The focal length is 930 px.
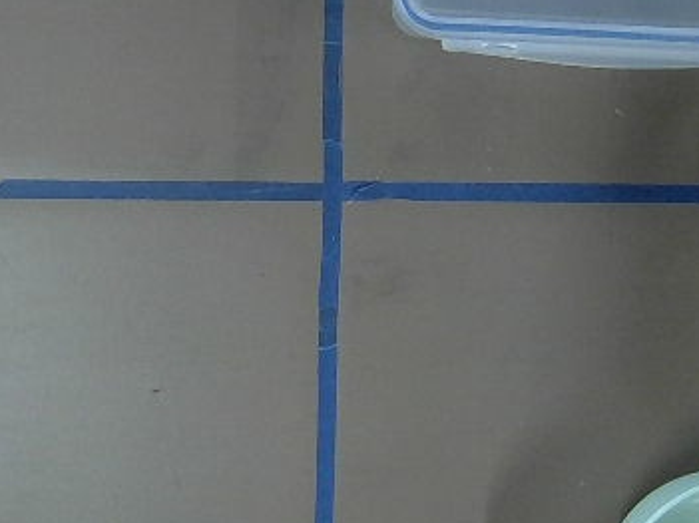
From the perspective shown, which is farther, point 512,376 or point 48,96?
point 512,376

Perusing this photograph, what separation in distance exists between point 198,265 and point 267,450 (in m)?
0.107

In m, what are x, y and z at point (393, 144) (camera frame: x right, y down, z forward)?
(0.022, -0.061, 0.484)

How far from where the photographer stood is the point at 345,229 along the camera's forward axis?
487 millimetres

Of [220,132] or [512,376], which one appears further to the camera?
[512,376]

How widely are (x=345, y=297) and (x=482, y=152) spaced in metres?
0.104

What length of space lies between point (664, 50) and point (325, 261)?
0.617 feet

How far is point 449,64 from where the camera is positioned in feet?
1.579

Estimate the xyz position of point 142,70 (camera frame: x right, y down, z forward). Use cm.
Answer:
(-10.6, -9.8, 46.7)

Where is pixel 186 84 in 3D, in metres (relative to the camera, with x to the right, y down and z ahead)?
(-0.084, -0.091, 0.470)

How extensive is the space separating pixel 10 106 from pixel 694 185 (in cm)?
35.6

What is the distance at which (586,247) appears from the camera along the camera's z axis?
500mm

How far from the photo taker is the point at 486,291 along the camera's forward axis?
19.63 inches

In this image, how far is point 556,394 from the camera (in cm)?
50.9

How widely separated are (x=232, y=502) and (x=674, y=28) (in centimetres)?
31.9

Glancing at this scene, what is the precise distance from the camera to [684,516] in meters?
0.520

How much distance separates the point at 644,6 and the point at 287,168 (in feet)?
0.597

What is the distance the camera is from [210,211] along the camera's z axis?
1.573 feet

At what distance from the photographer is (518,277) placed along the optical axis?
0.499 metres

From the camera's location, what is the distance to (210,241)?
481 mm

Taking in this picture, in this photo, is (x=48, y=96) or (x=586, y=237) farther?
(x=586, y=237)
